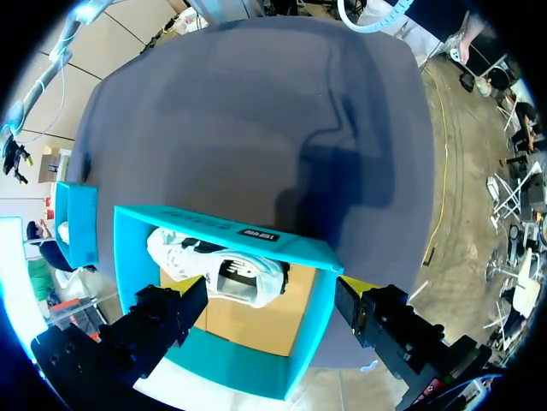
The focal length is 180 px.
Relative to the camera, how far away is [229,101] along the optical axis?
1.119 ft

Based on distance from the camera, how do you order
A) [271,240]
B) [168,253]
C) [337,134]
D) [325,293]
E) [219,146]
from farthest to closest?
[219,146] → [337,134] → [168,253] → [271,240] → [325,293]

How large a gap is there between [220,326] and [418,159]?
0.572 metres

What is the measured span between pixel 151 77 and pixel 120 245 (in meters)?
0.561

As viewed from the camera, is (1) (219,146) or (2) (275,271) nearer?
(2) (275,271)

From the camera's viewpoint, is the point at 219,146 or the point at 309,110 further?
the point at 219,146

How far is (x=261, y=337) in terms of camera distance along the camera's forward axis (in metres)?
0.328

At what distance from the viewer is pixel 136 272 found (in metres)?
0.292

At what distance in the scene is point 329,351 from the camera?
30.5 cm

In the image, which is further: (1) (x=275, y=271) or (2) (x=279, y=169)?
(2) (x=279, y=169)

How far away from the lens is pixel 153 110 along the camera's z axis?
1.256 ft

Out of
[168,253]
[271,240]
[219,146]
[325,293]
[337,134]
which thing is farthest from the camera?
[219,146]

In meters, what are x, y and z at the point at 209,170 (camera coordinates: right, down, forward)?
(-0.127, -0.079, 0.349)

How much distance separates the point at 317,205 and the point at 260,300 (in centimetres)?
18.7

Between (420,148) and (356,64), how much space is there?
244 mm

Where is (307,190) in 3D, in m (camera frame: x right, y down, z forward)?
(0.063, -0.034, 0.317)

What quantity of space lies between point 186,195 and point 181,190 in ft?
0.063

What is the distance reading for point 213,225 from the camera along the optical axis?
263 millimetres

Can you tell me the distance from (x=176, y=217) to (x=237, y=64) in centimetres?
38.8

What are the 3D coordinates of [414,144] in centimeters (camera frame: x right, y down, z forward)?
(30.4, -13.9, 27.6)

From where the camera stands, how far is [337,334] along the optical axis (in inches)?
11.96

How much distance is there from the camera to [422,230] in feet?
0.907

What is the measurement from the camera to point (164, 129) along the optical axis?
372 millimetres
